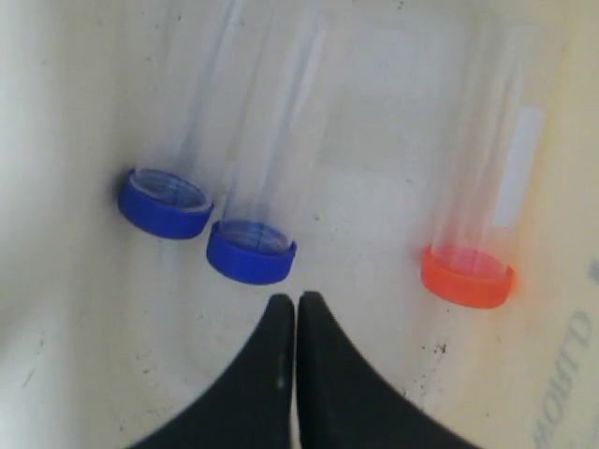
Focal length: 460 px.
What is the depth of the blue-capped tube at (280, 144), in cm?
18.2
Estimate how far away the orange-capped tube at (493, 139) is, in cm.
16.9
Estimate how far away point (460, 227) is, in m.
0.20
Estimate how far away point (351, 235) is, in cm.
19.8
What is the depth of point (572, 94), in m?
0.16
